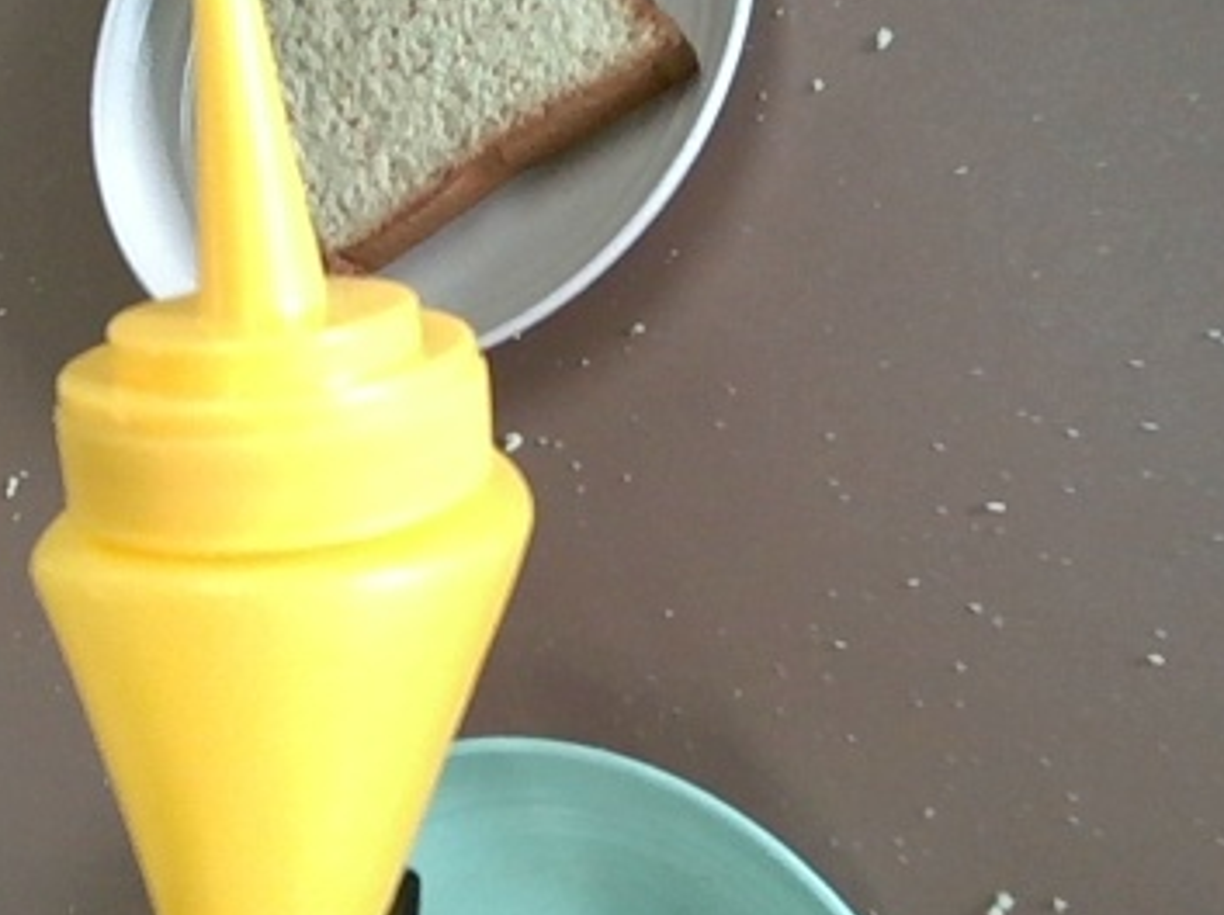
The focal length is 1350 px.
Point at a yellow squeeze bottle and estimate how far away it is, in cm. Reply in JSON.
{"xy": [272, 570], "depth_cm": 10.7}
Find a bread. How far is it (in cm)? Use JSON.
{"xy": [466, 25], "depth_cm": 34.0}
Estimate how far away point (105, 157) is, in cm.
38.8
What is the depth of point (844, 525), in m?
0.30
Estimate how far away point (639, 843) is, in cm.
29.5
